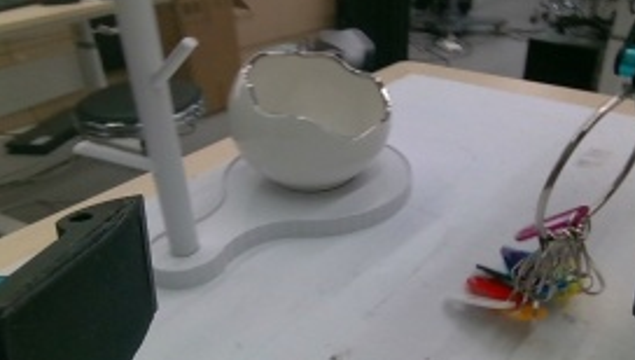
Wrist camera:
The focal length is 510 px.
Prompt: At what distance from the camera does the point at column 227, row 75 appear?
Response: about 236.1 centimetres

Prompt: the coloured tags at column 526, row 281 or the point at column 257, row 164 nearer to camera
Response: the coloured tags at column 526, row 281

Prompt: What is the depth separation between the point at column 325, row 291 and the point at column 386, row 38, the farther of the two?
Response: about 128.5 centimetres

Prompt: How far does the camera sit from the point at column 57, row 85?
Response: about 180.7 centimetres

